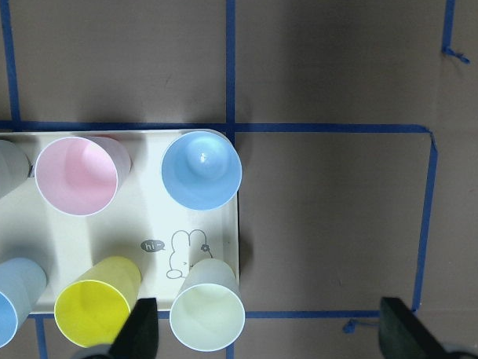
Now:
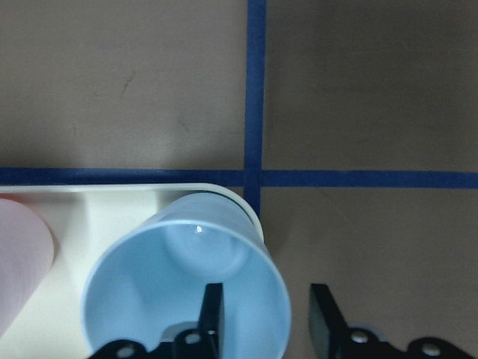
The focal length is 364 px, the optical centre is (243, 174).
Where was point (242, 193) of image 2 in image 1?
[225, 134]
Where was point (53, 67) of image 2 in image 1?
[132, 72]
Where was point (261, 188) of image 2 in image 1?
[235, 132]
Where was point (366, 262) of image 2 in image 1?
[289, 171]
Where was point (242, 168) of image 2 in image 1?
[225, 122]
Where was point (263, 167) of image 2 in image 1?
[235, 122]
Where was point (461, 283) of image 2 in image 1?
[339, 182]
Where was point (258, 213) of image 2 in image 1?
[234, 145]
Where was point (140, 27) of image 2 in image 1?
[174, 53]
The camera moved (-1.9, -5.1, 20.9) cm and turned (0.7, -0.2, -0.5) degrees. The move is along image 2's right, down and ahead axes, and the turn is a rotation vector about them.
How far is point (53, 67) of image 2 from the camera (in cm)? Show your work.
Same point in image 1: (132, 72)
Lens distortion: small
Corrected for the turn = (132, 72) rotated by (-0.7, 0.2, 0.5) degrees = (135, 76)
Disparity in x = 135 − 53 = 82 px
Pixels from centre = 135 − 243 = -108 px
Depth = (focal length × move right − pixels from centre × move ahead) ÷ disparity = (364 × (-1.9) − (-108) × 20.9) ÷ 82 = (-691.6 − (-2257.2)) ÷ 82 = 1565.6 ÷ 82 = 19.1 cm
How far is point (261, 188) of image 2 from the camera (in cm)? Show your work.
Same point in image 1: (235, 132)
Lens distortion: small
Corrected for the turn = (235, 132) rotated by (-0.7, 0.2, 0.5) degrees = (237, 136)
Disparity in y = 136 − 188 = -52 px
Pixels from centre = 136 − 174 = -38 px
Depth = (focal length × move down − pixels from centre × move ahead) ÷ disparity = (364 × (-5.1) − (-38) × 20.9) ÷ (-52) = (-1856.4 − (-794.2)) ÷ (-52) = -1062.2 ÷ (-52) = 20.4 cm
